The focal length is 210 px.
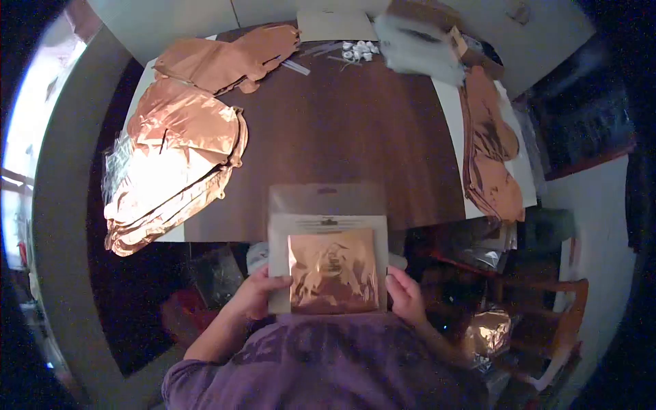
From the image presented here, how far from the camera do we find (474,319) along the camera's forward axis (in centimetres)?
63.0

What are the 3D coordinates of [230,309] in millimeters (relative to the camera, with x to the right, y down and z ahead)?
(-147, 176, 275)

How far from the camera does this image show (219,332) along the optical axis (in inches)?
10.19

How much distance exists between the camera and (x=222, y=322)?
0.27m

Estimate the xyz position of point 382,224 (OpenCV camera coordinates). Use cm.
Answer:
(9.9, 4.3, 34.2)

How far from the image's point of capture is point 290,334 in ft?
0.85

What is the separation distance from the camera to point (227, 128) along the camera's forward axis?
1.174 feet

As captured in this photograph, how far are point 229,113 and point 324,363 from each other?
0.47 meters

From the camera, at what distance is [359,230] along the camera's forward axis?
33.6cm

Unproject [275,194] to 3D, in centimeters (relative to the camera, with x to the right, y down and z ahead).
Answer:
(-8.1, -0.7, 35.1)

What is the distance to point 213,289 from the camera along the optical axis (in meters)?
0.29

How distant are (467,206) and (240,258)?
448 millimetres

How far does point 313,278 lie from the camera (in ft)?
1.00

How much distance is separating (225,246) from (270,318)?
0.14 meters

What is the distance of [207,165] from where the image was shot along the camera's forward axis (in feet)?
1.13

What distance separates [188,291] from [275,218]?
0.21 m
